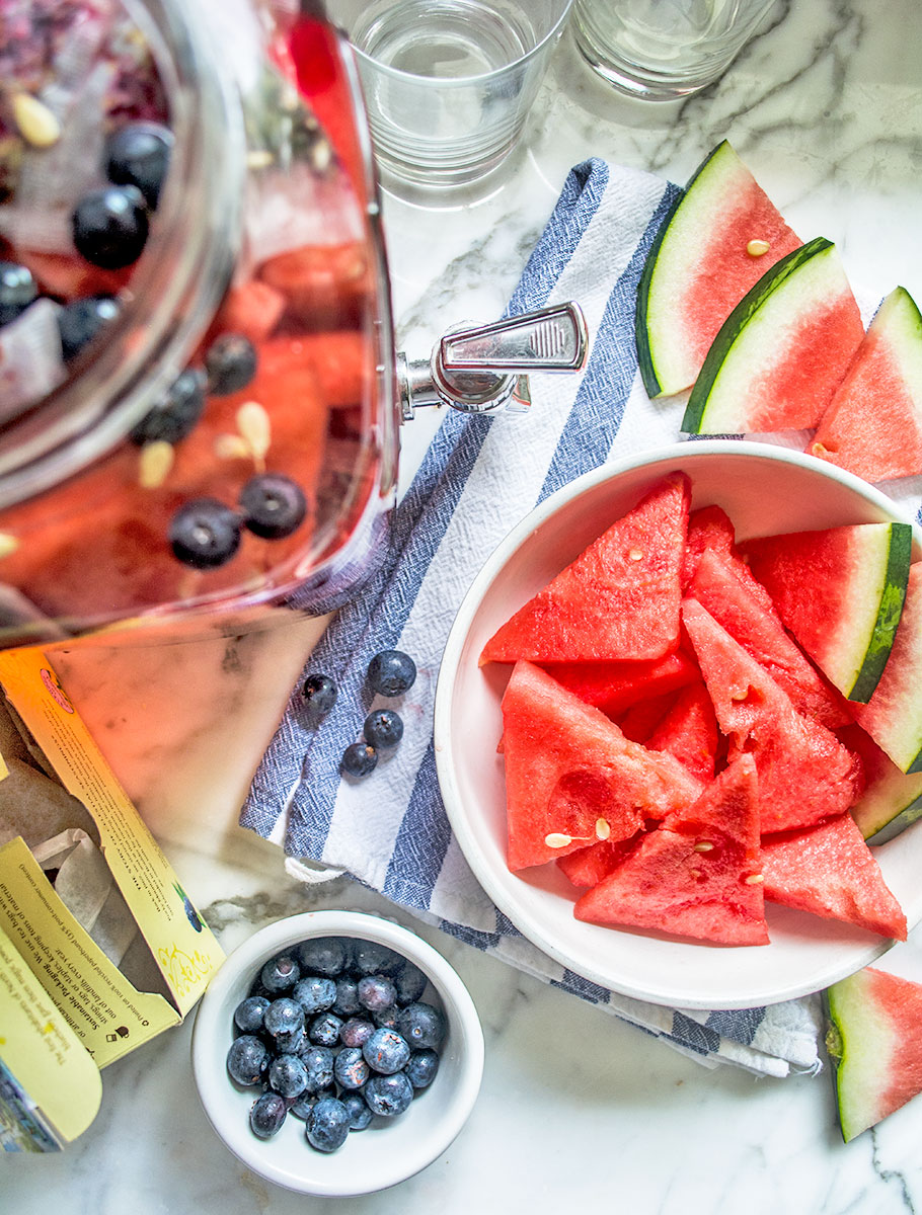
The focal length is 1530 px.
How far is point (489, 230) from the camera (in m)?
0.564
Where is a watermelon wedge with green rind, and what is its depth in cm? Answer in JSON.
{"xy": [704, 267], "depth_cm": 54.6}
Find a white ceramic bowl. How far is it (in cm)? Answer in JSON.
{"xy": [382, 1137], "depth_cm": 53.5}
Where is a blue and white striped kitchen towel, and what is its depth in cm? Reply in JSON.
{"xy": [431, 597], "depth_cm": 53.7}
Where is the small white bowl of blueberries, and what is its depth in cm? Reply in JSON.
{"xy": [335, 1053], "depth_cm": 54.0}
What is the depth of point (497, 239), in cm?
56.4
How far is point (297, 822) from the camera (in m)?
0.532
